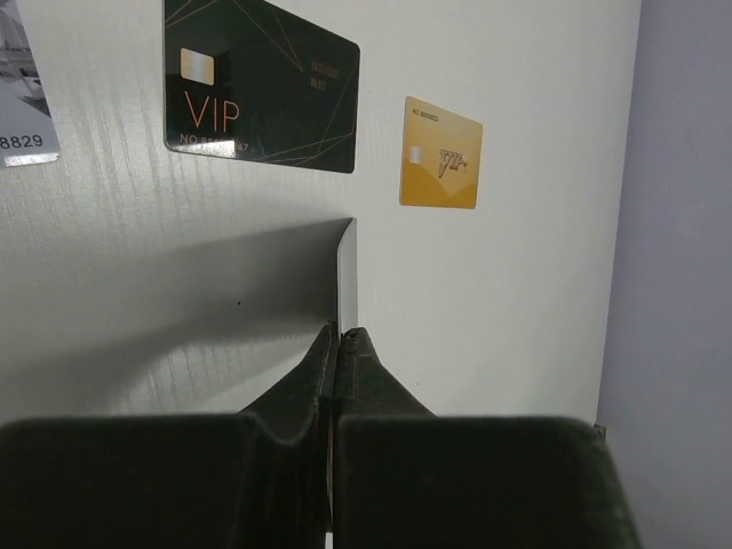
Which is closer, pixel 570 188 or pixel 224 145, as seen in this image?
pixel 224 145

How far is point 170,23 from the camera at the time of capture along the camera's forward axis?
5.02 inches

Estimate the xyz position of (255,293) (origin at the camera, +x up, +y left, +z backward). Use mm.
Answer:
(-5, 42, -166)

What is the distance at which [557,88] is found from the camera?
380 millimetres

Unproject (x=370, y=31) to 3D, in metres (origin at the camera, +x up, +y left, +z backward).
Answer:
(0.107, 0.000, -0.192)

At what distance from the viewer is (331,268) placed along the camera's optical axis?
19.6 centimetres

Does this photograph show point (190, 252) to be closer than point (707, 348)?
Yes

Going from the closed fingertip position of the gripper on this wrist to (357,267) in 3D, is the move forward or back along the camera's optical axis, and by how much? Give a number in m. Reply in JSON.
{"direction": "forward", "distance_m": 0.060}

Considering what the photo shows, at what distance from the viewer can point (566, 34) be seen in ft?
1.247

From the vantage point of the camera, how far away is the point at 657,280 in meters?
0.671

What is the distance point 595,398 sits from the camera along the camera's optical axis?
731 mm

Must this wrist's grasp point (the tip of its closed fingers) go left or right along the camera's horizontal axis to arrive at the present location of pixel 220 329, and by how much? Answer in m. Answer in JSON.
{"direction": "left", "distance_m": 0.046}

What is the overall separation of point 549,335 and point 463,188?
0.260 metres

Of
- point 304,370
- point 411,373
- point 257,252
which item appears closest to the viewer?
point 304,370

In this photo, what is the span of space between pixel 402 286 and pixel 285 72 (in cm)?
12.2

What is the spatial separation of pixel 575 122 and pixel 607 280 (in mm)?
314

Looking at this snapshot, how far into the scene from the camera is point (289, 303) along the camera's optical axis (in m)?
0.180

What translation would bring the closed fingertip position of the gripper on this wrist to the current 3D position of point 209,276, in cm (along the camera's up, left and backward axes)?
(2.0, 4.7, -0.1)

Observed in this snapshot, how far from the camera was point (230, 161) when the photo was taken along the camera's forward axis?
0.490ft

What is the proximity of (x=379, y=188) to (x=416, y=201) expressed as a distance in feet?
0.110

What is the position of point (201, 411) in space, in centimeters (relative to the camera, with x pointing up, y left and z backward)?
(-4.6, 5.8, -15.5)

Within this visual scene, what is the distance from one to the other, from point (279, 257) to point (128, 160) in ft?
0.207

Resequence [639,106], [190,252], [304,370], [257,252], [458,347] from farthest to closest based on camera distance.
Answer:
[639,106]
[458,347]
[257,252]
[190,252]
[304,370]

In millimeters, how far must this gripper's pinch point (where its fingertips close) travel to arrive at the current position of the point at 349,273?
56

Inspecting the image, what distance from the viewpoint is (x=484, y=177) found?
0.975 ft

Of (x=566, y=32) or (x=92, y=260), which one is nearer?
(x=92, y=260)

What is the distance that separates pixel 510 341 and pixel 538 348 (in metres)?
0.080
